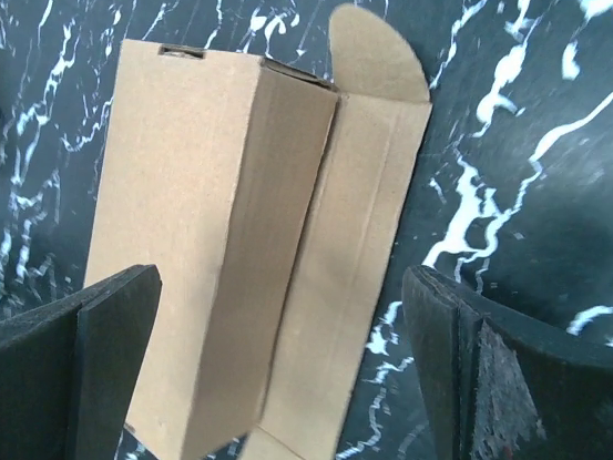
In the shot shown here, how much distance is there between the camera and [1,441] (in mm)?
71

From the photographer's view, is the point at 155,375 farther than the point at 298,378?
No

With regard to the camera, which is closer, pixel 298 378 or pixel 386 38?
pixel 386 38

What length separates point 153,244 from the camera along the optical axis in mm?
191

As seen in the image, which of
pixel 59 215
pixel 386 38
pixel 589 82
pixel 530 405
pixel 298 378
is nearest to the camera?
pixel 530 405

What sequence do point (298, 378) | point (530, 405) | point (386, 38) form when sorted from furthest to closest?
point (298, 378)
point (386, 38)
point (530, 405)

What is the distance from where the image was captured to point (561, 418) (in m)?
0.063

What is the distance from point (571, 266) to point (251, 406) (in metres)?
0.159

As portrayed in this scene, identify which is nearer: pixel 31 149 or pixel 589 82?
pixel 589 82

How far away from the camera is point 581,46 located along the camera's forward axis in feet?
0.491

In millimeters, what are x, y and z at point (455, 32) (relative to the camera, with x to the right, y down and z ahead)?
(59, -79, 172)

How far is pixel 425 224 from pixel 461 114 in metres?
0.046

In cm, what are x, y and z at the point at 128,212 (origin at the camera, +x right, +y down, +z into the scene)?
(-8.3, -0.8, 20.1)

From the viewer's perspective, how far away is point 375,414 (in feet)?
0.648

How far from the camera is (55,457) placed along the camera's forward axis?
89 millimetres

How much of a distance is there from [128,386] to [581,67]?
0.180 m

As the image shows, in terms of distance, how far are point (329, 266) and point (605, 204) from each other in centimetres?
11.0

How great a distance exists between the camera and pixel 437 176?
0.178m

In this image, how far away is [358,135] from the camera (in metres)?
0.195

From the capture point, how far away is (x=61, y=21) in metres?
0.324

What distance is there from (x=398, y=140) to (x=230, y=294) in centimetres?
9.6

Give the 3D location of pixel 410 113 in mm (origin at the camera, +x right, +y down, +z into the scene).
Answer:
(44, -49, 182)

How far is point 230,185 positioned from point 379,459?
0.457 ft
